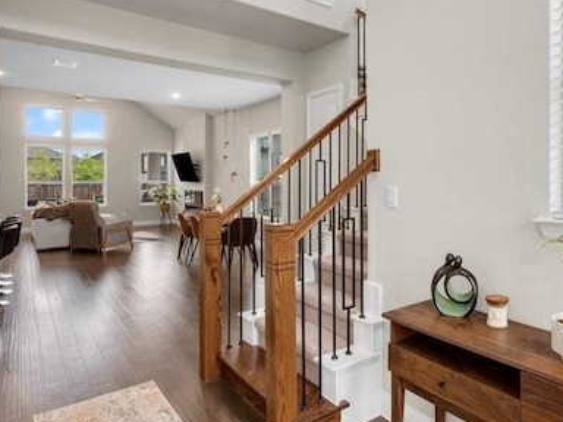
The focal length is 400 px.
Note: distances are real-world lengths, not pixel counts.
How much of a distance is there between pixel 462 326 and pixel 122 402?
2.25 meters

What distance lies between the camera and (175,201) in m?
12.8

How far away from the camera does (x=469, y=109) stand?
1835 millimetres

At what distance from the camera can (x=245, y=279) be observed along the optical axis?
5.87 metres

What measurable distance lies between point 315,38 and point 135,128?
9393mm

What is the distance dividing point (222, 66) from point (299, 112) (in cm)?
105

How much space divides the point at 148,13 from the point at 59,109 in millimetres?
8984

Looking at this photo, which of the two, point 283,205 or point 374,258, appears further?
point 283,205

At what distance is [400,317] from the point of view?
72.0 inches

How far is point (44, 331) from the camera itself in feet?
13.8

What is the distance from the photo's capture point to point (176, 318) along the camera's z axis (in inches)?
172

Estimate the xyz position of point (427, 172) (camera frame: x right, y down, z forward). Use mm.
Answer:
(814, -216, 2103)

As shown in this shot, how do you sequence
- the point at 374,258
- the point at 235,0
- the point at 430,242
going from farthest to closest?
the point at 235,0 > the point at 374,258 > the point at 430,242

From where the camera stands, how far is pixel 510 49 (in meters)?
1.63

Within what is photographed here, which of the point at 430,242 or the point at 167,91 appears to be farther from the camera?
the point at 167,91

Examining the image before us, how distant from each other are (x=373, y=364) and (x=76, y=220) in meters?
7.30

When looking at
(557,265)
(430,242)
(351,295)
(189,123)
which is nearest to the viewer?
(557,265)

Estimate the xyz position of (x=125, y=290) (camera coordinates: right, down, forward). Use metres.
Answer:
(-1.90, 0.99, 5.51)

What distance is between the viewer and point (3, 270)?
705cm

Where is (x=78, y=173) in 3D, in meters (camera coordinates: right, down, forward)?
(-5.41, -1.07, 12.02)

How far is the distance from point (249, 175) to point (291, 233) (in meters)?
7.53

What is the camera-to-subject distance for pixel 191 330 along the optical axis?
158 inches

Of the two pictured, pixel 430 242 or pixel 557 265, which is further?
pixel 430 242
